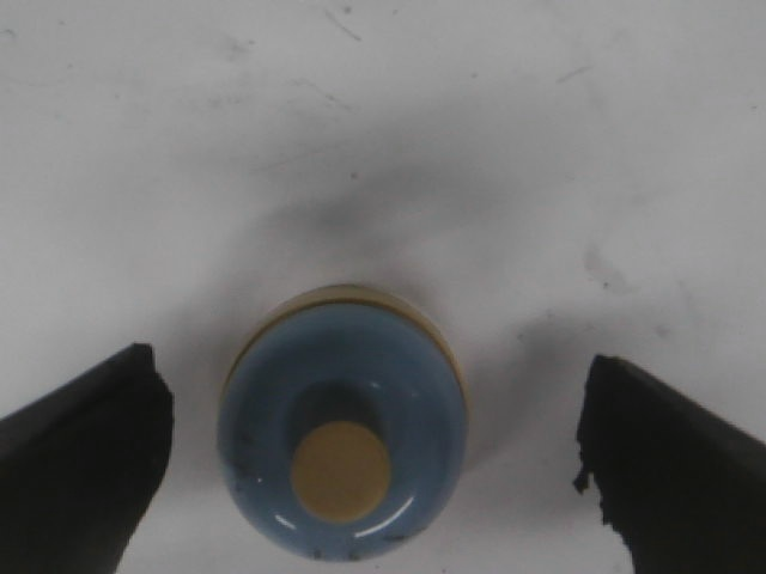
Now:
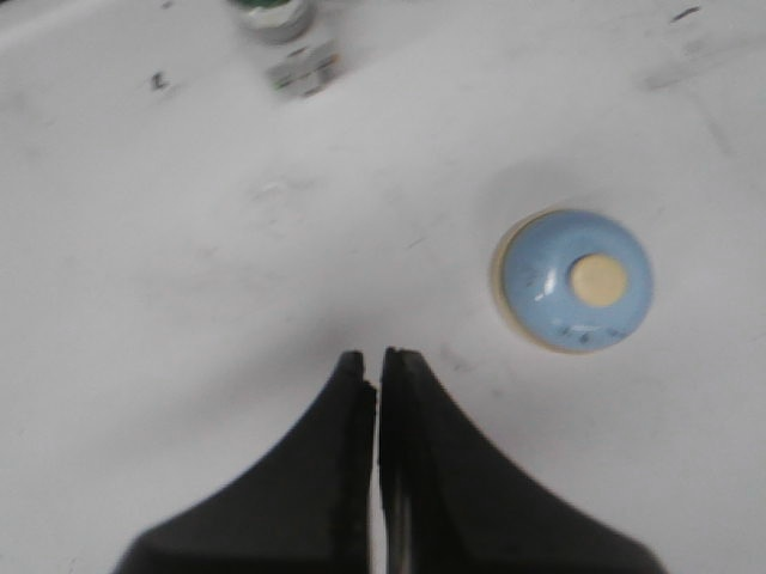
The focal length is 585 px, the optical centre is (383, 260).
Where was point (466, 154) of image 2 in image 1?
out of view
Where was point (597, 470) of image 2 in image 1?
out of view
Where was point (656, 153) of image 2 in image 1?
out of view
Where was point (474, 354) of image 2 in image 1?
[643, 269]
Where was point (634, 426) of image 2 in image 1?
out of view
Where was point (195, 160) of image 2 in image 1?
out of view
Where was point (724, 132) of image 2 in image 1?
out of view
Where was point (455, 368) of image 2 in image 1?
[611, 288]
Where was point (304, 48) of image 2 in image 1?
out of view
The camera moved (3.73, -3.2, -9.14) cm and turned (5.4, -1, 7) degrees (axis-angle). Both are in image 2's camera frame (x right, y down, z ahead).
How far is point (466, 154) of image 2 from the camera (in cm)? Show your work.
Same point in image 1: out of view, so can't triangulate
Depth by eye: about 26.1 cm
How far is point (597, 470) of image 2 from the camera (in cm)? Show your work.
Same point in image 1: out of view, so can't triangulate
Depth by eye: about 25.5 cm
